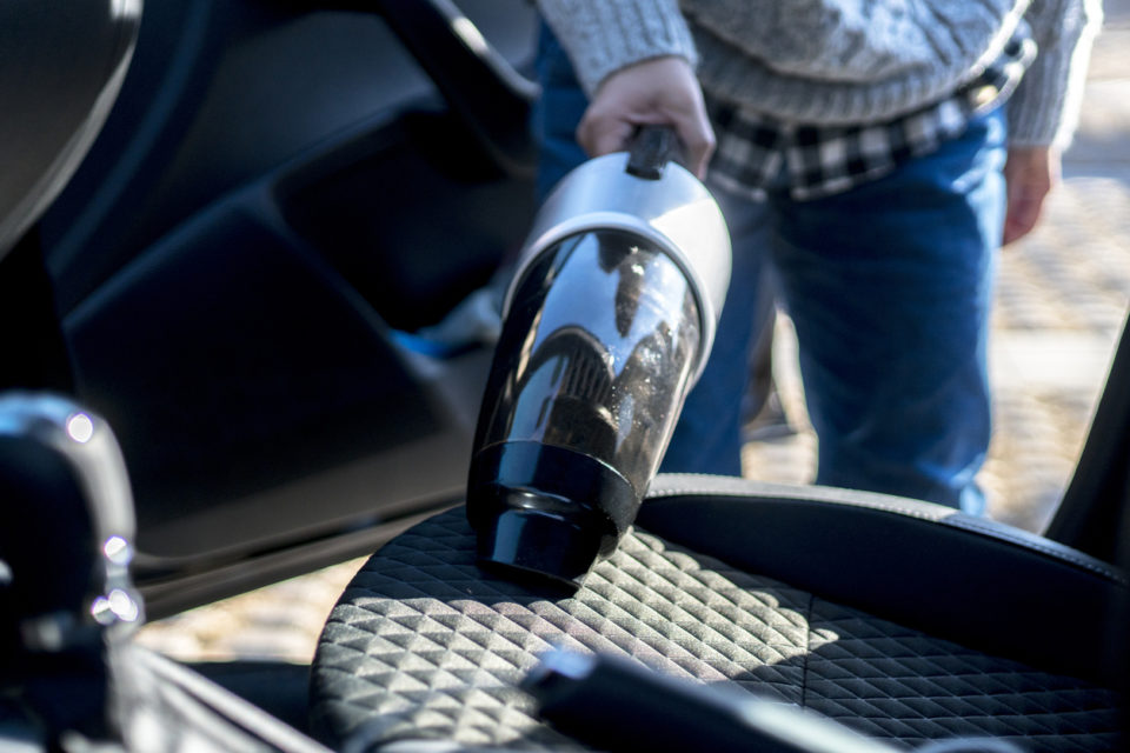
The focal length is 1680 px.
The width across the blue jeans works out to 1.3 feet.
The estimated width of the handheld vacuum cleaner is 0.4 feet.
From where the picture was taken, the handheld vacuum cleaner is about 3.5 feet away.
